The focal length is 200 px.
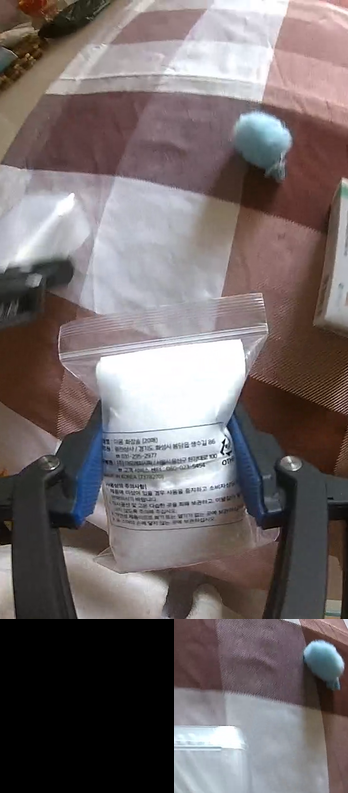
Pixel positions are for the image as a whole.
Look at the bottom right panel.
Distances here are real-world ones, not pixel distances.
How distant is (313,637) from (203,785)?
19.6cm

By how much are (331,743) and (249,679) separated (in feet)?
0.312

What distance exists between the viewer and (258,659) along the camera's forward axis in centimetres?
17.1

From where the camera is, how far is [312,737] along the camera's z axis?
0.551ft

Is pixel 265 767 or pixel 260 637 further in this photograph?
pixel 260 637

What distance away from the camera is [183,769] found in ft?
0.264

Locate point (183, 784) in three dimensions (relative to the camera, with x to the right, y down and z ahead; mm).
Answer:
(-34, 35, 76)

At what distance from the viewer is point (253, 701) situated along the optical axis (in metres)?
0.157

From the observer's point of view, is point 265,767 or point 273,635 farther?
point 273,635

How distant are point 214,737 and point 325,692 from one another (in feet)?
0.438

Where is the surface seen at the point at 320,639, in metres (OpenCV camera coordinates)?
(0.075, -0.079, 0.216)

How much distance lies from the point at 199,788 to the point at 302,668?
0.149 metres

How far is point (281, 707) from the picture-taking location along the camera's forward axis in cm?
16.4

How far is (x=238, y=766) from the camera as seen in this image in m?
0.090

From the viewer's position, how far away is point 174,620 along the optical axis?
0.513 feet

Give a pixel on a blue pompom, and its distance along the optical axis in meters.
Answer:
(323, 664), 0.177 meters

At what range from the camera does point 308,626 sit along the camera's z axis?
0.216 meters
